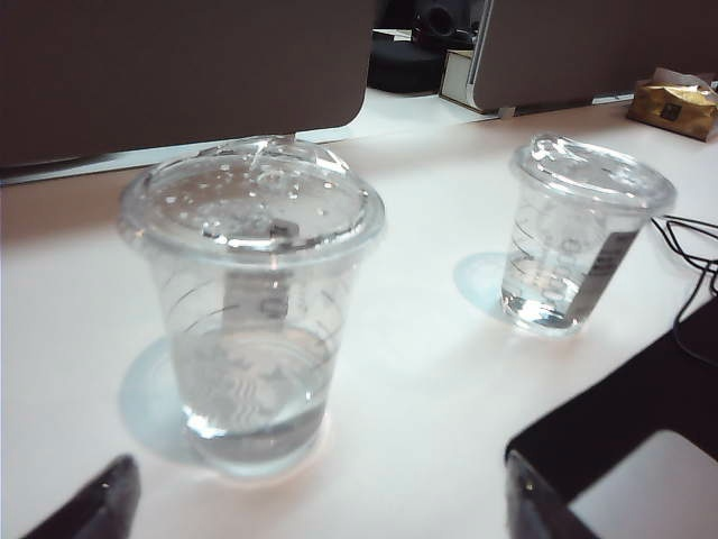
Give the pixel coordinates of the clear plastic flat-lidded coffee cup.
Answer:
(252, 304)

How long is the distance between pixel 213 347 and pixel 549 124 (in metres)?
0.762

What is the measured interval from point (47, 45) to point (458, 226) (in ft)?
1.170

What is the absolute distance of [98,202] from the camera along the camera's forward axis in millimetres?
420

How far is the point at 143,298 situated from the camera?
1.064 feet

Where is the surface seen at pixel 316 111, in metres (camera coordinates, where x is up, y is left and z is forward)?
(0.176, 0.057, 0.565)

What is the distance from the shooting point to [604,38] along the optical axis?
2.634 feet

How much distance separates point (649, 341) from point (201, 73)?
0.426 m

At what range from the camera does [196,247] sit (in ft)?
0.545

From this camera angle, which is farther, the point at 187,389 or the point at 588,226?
the point at 588,226

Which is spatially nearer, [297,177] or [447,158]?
[297,177]

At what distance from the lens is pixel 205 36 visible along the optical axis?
0.444 metres

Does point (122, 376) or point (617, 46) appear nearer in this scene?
point (122, 376)

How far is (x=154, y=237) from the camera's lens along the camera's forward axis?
0.170 m

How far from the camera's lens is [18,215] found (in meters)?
0.388

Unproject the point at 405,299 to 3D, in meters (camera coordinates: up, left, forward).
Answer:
(-0.020, -0.026, 0.361)

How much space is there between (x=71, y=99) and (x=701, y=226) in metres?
0.609

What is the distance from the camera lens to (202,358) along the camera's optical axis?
19.4 centimetres
